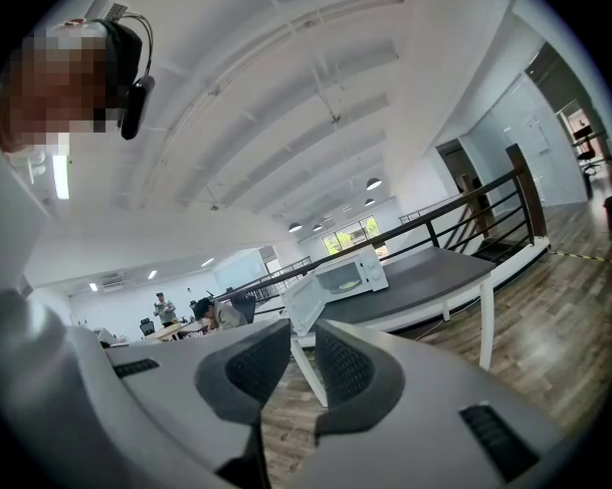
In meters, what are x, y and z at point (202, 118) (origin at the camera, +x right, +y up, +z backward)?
(-1.695, 2.096, -1.794)

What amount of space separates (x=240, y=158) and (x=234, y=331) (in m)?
3.908

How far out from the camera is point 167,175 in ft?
7.772

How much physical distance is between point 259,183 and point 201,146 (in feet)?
6.792

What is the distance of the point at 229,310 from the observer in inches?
61.22

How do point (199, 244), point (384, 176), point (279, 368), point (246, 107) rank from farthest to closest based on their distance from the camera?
point (384, 176), point (199, 244), point (246, 107), point (279, 368)

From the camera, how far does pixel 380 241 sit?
4.735 ft

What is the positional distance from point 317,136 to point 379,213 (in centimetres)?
437.4

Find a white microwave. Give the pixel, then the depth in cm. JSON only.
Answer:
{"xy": [349, 274], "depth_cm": 122.1}

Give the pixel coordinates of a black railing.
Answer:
(482, 198)

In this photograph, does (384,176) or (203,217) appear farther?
(384,176)

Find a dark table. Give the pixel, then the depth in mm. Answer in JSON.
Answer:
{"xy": [423, 276], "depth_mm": 763}

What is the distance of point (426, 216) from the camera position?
4.263ft

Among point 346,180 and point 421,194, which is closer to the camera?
point 421,194

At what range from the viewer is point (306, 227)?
688.8 cm

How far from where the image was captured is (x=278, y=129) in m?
2.747

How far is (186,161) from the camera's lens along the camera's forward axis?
7.829 ft

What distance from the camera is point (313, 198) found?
19.676 feet

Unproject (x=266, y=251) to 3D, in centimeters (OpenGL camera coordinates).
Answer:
(-159.0, -28.5, -605.6)

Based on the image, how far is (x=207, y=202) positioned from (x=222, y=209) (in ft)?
2.606
